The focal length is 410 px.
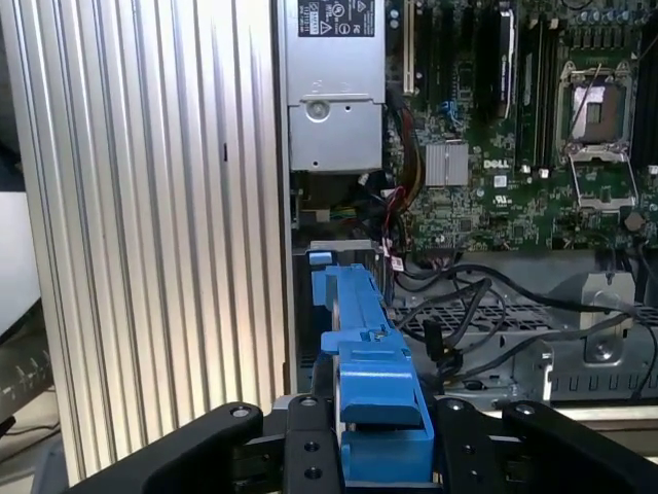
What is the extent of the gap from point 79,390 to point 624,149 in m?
0.69

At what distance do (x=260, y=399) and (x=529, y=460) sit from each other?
0.44m

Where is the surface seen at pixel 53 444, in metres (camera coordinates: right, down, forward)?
(-0.401, 0.279, 0.587)

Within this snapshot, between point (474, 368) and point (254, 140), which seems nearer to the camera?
point (474, 368)

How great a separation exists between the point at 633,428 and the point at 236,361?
0.40 m

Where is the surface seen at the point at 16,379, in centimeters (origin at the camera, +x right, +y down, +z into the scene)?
(-35.6, 14.4, 46.0)

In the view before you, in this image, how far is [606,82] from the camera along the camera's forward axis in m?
0.42

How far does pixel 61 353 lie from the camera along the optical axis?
49.2 cm

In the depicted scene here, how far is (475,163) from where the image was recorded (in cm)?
43.5

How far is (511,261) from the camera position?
464mm

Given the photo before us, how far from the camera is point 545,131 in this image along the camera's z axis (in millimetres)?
427

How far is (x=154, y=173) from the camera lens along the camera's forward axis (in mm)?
467

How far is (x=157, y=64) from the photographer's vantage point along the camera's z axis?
44.5cm

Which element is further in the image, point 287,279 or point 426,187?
point 426,187

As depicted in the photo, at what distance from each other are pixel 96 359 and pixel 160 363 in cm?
7.9

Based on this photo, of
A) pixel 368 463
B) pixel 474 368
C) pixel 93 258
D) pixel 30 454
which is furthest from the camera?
pixel 30 454

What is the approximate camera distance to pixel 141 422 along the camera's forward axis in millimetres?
507

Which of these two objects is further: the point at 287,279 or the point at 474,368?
the point at 474,368

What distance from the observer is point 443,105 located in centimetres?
41.9

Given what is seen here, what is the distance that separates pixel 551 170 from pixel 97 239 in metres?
0.52

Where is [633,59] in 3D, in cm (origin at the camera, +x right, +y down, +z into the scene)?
(31.8, -20.2, 42.0)

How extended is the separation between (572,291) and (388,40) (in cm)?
30.5

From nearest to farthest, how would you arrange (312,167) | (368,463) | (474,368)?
(368,463) → (312,167) → (474,368)
